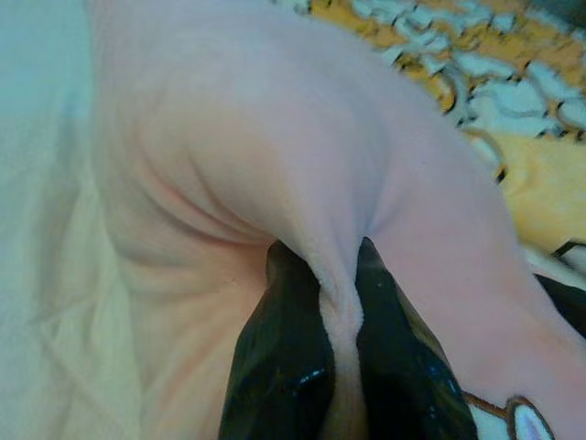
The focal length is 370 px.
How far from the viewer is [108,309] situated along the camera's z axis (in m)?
0.225

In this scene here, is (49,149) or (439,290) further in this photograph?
(49,149)

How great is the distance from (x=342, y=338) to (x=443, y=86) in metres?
0.540

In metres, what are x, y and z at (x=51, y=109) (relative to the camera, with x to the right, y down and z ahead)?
(-0.221, -0.103, 0.338)

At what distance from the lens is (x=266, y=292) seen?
0.067m

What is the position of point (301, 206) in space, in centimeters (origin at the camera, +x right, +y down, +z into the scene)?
(0.1, -0.3, 6.5)

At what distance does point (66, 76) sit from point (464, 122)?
0.448 meters

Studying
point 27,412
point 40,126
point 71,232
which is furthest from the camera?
point 40,126

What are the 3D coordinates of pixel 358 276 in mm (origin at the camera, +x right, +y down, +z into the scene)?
(11, 9, 67)

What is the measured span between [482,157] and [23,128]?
40.7cm

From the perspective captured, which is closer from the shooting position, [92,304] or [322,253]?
[322,253]

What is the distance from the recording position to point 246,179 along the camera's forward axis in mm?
77

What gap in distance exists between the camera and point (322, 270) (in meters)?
0.063

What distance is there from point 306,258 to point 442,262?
0.272 ft

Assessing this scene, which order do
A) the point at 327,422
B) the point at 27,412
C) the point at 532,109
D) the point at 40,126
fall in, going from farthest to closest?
the point at 532,109, the point at 40,126, the point at 27,412, the point at 327,422

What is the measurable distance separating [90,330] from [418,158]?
0.661 feet

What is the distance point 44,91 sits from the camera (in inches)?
13.91

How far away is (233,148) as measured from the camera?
81 mm

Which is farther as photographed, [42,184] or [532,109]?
[532,109]

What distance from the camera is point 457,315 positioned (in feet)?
0.401

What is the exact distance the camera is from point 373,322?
0.062 m

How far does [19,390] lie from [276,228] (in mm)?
201

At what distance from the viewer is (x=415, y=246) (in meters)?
0.127
